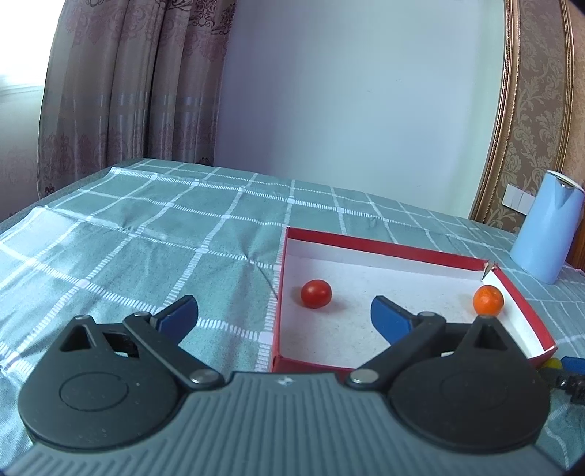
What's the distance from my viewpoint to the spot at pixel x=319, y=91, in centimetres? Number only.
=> 106.0
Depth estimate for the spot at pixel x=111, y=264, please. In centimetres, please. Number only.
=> 24.3
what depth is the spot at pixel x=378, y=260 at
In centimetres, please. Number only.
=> 33.0
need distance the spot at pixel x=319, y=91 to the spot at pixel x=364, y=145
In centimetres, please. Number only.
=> 30.4
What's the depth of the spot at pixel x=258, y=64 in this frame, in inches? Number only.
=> 42.6
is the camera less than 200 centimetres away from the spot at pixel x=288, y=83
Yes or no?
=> Yes.
